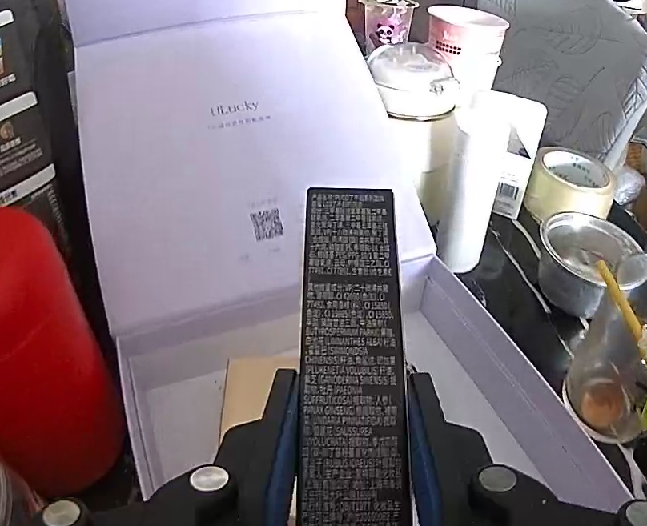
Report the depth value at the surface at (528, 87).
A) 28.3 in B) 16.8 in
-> A) 28.3 in
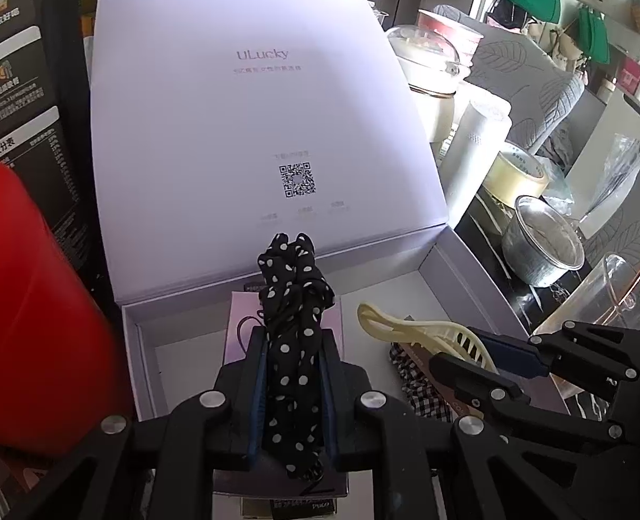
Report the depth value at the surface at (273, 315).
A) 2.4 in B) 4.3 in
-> B) 4.3 in
